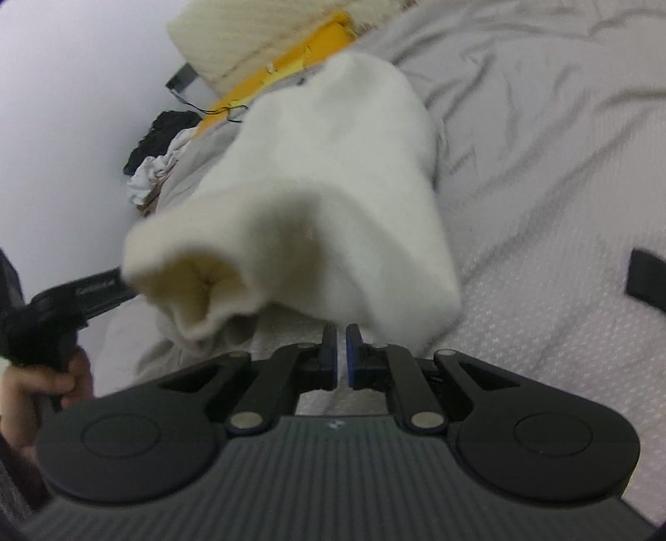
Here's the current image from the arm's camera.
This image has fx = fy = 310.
- how far away is the spot at pixel (576, 150) from the spot at pixel (284, 127)
Use centimeters. No need to be exact. Number only.
= 38
- how far away is the spot at pixel (526, 136) from the spot at pixel (545, 376)
Use centimeters. No need to be exact. Number only.
= 22
- how far away is the spot at pixel (484, 149) from the spot at pixel (255, 138)
Use centimeters. No need to be exact. Number only.
= 33
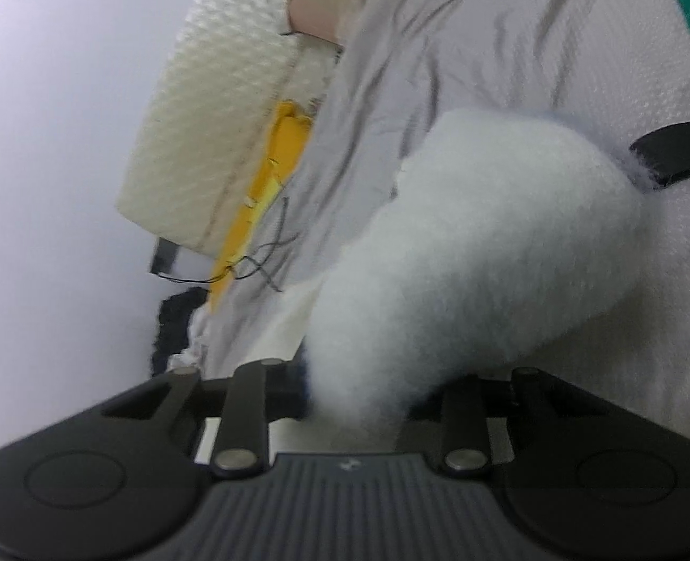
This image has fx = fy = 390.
- how far away is the spot at pixel (579, 454) from the spot at pixel (673, 256)
Use centimeters. No need to be exact. Number only.
= 13
- how far away is the spot at pixel (331, 32) from the spot at pixel (109, 288)
Use centimeters. No need to be exact. Number only.
= 130
- how far away is the spot at pixel (570, 58) from the spot at pixel (347, 124)
Use centimeters. No need to be exact. Number only.
= 50
